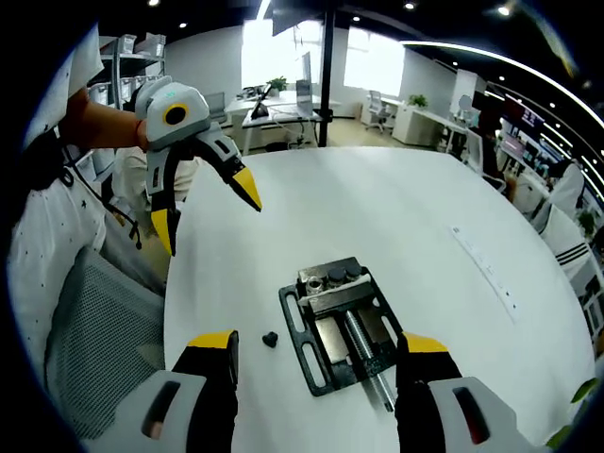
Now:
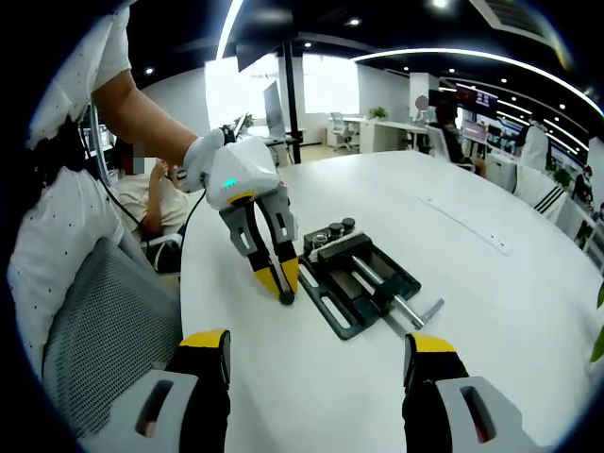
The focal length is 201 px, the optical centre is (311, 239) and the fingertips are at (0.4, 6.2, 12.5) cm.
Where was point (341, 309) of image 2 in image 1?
[320, 364]
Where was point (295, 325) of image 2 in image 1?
[272, 369]
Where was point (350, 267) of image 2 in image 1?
[342, 321]
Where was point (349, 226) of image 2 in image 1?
[353, 275]
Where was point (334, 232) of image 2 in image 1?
[333, 280]
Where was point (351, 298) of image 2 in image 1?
[331, 362]
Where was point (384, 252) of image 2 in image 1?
[387, 302]
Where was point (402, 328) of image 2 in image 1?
[377, 399]
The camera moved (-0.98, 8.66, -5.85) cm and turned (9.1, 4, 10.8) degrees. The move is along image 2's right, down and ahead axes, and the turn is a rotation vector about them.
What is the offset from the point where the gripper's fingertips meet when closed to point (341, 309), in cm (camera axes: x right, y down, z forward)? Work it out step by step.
Same point in image 1: (320, 364)
Lens distortion: too large to triangulate
Depth by eye ≈ 23.8 cm
Right of the camera ≈ 3.7 cm
Down from the camera ≈ 8.7 cm
Offset = (right, down, depth) - fingertips = (3.7, 8.7, 23.8) - (0.4, 6.2, 12.5) = (3.3, 2.5, 11.3) cm
Between the fingers? no
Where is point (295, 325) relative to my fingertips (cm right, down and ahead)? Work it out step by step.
Same point in image 1: (272, 369)
Lens distortion: too large to triangulate
Depth by eye ≈ 22.8 cm
Right of the camera ≈ -1.9 cm
Down from the camera ≈ 10.4 cm
Offset = (right, down, depth) - fingertips = (-1.9, 10.4, 22.8) - (0.4, 6.2, 12.5) = (-2.3, 4.2, 10.3) cm
Between the fingers? no
